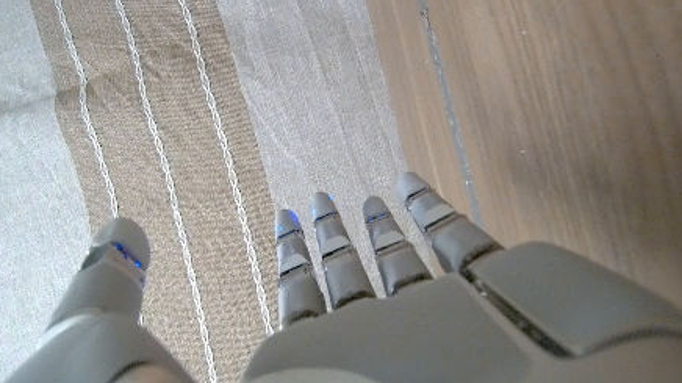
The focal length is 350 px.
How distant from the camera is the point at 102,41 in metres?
0.584

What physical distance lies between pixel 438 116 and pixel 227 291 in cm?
40.6

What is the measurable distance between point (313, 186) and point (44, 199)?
0.478 metres

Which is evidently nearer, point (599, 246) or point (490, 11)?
point (599, 246)

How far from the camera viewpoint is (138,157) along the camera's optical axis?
56.1 centimetres

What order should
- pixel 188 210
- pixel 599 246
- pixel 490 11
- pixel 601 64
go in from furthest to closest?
1. pixel 188 210
2. pixel 490 11
3. pixel 599 246
4. pixel 601 64

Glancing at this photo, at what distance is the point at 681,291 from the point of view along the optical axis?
11.5 centimetres

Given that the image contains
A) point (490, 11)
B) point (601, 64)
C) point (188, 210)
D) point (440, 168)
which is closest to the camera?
point (601, 64)

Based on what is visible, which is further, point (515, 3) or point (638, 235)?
point (515, 3)

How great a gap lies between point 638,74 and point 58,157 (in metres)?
0.736

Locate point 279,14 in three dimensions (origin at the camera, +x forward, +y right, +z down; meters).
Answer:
(0.573, -0.103, -0.262)

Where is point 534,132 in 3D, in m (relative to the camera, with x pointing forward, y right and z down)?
(0.176, 0.090, -0.025)

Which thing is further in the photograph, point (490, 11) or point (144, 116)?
point (144, 116)

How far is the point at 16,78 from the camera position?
23.17 inches

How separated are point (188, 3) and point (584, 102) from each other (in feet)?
2.038

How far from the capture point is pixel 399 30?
39.0 cm

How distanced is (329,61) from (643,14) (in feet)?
1.604

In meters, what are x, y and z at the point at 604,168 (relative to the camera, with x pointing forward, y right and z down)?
(0.135, 0.093, -0.007)

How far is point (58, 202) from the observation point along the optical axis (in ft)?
1.850

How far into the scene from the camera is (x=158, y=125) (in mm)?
562

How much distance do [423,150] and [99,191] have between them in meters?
0.531

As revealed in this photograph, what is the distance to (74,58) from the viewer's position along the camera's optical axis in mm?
585

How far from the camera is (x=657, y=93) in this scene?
0.109 metres
